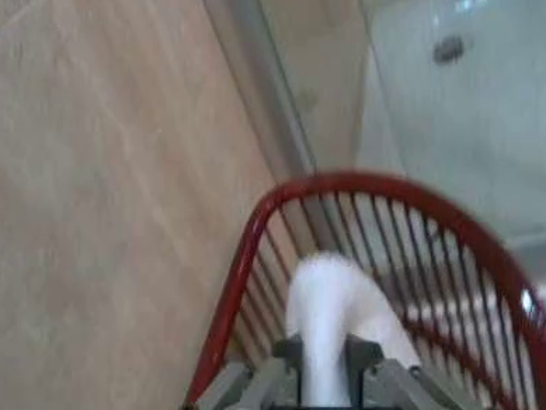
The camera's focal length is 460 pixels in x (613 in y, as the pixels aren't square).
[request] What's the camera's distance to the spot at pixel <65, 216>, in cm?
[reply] 29.4 cm.
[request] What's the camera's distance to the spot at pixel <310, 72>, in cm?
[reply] 47.1 cm.
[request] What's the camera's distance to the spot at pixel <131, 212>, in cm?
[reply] 34.4 cm.
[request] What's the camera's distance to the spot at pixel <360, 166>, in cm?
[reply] 50.9 cm.
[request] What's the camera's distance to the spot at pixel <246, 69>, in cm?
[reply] 47.2 cm.
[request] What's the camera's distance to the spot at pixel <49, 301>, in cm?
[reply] 27.7 cm.
